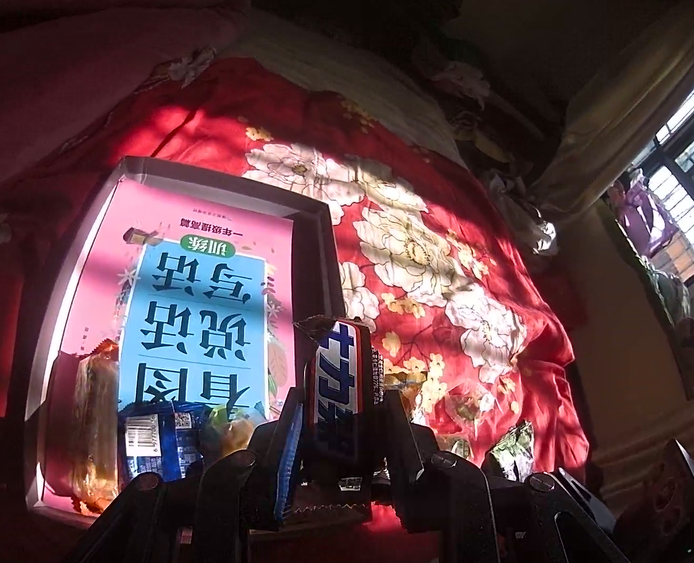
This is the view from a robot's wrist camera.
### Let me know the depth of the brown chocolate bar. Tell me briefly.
Roughly 0.109m.

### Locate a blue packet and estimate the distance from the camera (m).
<159, 442>, 0.145m

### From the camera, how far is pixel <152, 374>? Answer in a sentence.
I'd estimate 0.184m.

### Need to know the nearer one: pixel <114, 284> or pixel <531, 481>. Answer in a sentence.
That's pixel <531, 481>.

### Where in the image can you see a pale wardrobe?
I can't see the pale wardrobe here.

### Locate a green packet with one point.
<511, 448>

